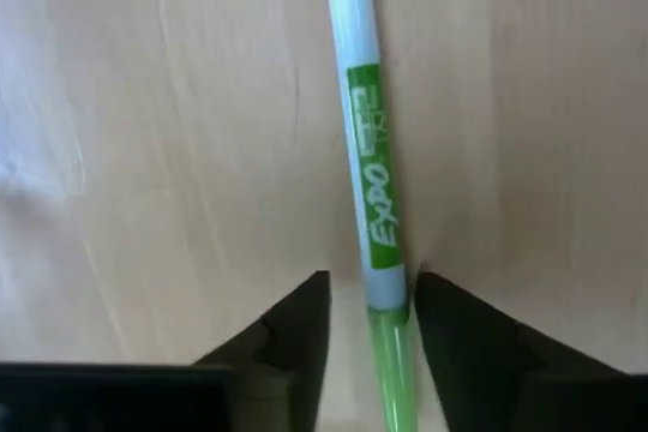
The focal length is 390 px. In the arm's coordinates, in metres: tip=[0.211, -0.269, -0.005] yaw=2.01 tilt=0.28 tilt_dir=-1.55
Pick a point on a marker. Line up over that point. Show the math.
Marker: at (353, 19)
Spot straight below the gripper: (362, 287)
Offset right in the image ≈ -0.002 m
Offset up in the image ≈ 0.068 m
Image right, in the arm's axes = (cos(yaw), sin(yaw)) = (cos(2.01), sin(2.01)) = (-0.425, 0.905)
Image up, in the arm's axes = (-sin(yaw), cos(yaw)) = (-0.905, -0.425)
Move = offset right · image right + offset up · image up = -0.002 · (-0.425, 0.905) + 0.068 · (-0.905, -0.425) = (-0.061, -0.031) m
Goal = tip + move = (0.211, -0.269) + (-0.061, -0.031) = (0.150, -0.300) m
Distance to move = √((-0.061)² + (-0.031)²) = 0.068 m
Lined up before moving (within 0.02 m)? 0.068 ≥ 0.02, so no
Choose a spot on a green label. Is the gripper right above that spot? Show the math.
Green label: at (366, 103)
Spot straight below the gripper: (362, 287)
Offset right in the image ≈ 0.001 m
Offset up in the image ≈ 0.049 m
Image right, in the arm's axes = (cos(yaw), sin(yaw)) = (cos(2.01), sin(2.01)) = (-0.425, 0.905)
Image up, in the arm's axes = (-sin(yaw), cos(yaw)) = (-0.905, -0.425)
Move = offset right · image right + offset up · image up = 0.001 · (-0.425, 0.905) + 0.049 · (-0.905, -0.425) = (-0.045, -0.020) m
Goal = tip + move = (0.211, -0.269) + (-0.045, -0.020) = (0.166, -0.289) m
Distance to move = √((-0.045)² + (-0.020)²) = 0.049 m
Lined up (within 0.02 m)? 0.049 ≥ 0.02, so no
